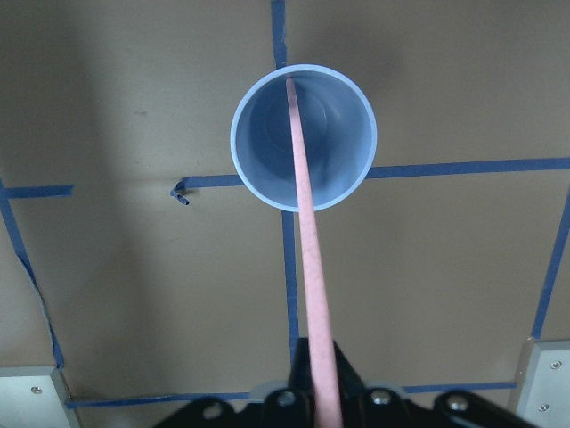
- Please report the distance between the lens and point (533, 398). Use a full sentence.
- In this image, the depth of point (533, 398) is roughly 0.436 meters.
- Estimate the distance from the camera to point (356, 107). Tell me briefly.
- By my estimate, point (356, 107) is 0.237 meters from the camera.
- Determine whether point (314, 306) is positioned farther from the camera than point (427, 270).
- No
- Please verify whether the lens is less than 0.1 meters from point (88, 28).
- No
